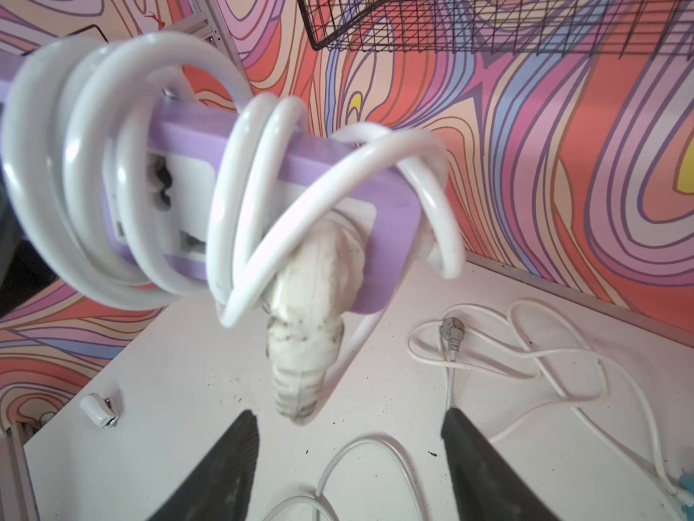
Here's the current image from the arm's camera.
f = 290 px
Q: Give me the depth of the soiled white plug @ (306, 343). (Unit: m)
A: 0.075 m
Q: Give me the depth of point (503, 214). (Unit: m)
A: 0.484 m
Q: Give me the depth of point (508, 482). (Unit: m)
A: 0.065 m
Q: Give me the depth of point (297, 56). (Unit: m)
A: 0.532 m
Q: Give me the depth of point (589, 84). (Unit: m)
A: 0.315 m
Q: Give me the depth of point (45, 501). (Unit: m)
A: 0.450 m
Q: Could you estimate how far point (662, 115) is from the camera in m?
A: 0.296 m
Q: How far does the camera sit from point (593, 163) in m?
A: 0.359 m
